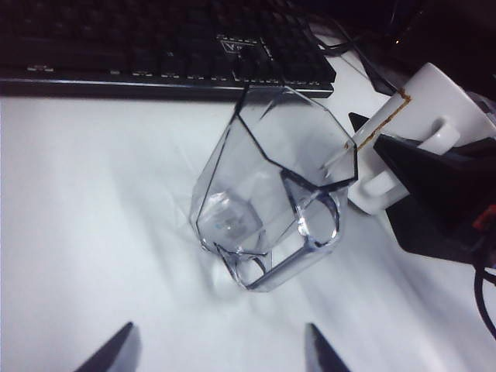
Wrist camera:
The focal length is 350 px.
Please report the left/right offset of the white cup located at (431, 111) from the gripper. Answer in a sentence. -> The lateral move that lines the hand up with the white cup located at (431, 111) is 13.8 centimeters to the right.
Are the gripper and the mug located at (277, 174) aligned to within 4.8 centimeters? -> Yes
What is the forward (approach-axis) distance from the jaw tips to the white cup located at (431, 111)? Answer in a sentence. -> Only counting the approach direction, the white cup located at (431, 111) is forward of the fingertip plane by 19.2 centimeters.
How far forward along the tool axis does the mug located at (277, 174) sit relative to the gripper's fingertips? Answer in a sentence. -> The mug located at (277, 174) lies ahead of the gripper tips, along the gripper axis, by 8.9 centimeters.
